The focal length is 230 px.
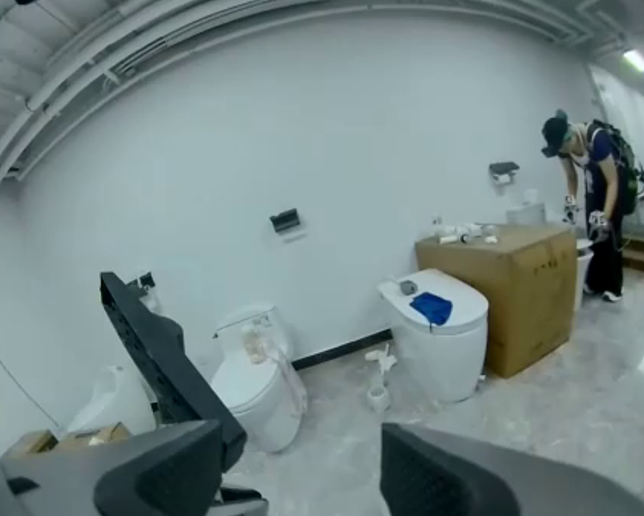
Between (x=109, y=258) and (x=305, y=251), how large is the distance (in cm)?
142.4

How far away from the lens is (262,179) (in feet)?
4.670

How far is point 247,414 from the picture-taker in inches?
27.94

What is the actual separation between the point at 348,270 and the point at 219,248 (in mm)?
854

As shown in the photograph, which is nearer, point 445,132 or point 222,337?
point 222,337

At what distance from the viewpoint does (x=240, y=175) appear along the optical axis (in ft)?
4.608

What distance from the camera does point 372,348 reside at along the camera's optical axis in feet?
5.136

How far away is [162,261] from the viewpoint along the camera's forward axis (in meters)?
1.371

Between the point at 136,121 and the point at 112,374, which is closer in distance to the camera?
the point at 112,374

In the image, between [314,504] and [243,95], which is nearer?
[314,504]

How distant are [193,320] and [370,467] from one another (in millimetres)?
1409

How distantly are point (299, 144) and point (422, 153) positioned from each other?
830 mm

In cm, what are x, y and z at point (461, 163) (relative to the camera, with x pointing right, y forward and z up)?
(100.7, 156.7, 72.2)

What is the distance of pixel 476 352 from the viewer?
797 millimetres

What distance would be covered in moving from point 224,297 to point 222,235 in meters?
0.417

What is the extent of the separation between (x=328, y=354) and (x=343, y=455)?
2.694 feet

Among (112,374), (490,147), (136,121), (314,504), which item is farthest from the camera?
(490,147)

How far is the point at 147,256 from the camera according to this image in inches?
53.18

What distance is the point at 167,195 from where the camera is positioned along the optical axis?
1.346 metres

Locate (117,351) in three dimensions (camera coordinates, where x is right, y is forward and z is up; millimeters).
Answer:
(-1641, 1334, -669)

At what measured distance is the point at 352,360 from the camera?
149.1 cm

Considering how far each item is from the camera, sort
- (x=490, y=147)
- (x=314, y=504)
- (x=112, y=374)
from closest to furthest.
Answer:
(x=314, y=504) → (x=112, y=374) → (x=490, y=147)

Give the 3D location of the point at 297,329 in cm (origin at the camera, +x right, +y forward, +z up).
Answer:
(-16.8, 153.9, -49.7)
